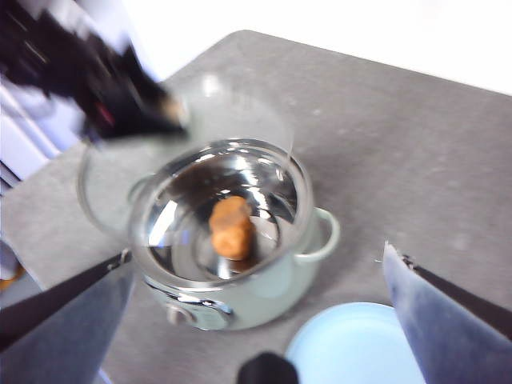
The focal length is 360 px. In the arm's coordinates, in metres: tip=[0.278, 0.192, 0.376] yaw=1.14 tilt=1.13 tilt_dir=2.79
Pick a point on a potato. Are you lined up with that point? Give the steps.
Potato: at (232, 226)
Going straight down, the gripper lands: below the picture
Offset right in the picture ~ -0.075 m
Offset up in the picture ~ 0.214 m
Picture right, in the arm's axes = (cos(yaw), sin(yaw)) = (cos(1.14), sin(1.14)) = (0.418, 0.909)
Picture up, in the arm's axes = (-sin(yaw), cos(yaw)) = (-0.909, 0.418)
Move = offset right * picture right + offset up * picture up = -0.075 * (0.418, 0.909) + 0.214 * (-0.909, 0.418) = (-0.226, 0.021) m
New position = tip + move = (0.278, 0.192) + (-0.226, 0.021) = (0.052, 0.213) m
Distance to move = sqrt((-0.226)**2 + 0.021**2) = 0.227 m
Lined up (within 0.02 m)? 0.227 >= 0.02, so no
